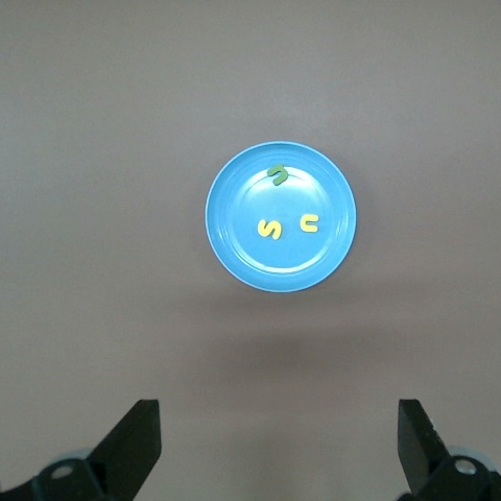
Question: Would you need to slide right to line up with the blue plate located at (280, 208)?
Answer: no

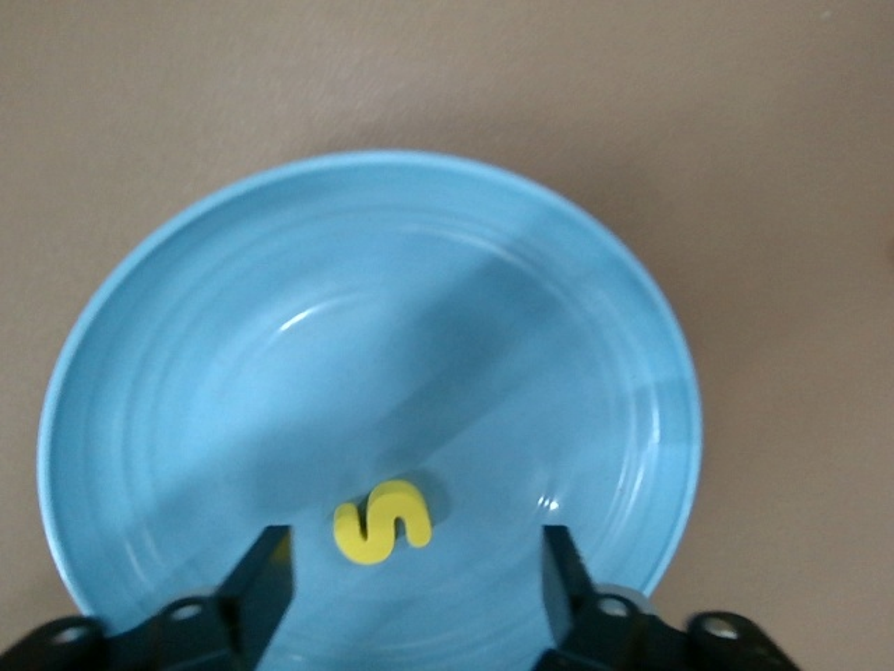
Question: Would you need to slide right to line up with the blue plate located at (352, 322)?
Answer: no

